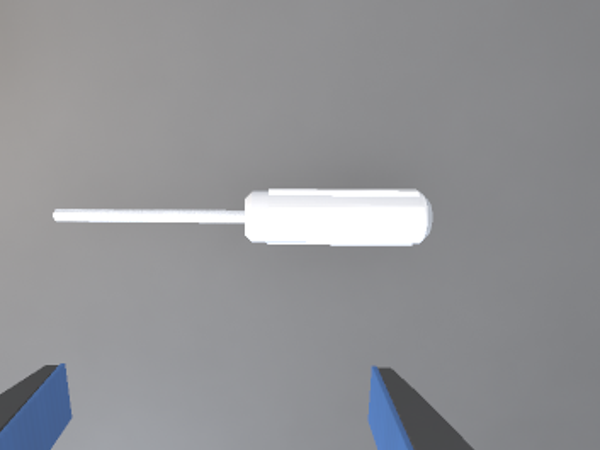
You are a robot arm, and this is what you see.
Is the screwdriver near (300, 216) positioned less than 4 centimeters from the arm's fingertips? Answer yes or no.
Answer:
no
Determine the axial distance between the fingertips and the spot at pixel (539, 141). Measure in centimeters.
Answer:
Close to 9.2 centimeters.
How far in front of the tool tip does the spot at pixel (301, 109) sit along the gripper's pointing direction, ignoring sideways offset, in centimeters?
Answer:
9.2 centimeters more.
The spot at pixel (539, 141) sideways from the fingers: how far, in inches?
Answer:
5.3 inches right, approximately.
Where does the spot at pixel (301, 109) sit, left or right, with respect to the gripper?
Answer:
My answer: right.
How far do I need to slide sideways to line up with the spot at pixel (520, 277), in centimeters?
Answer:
Close to 13.5 centimeters right.
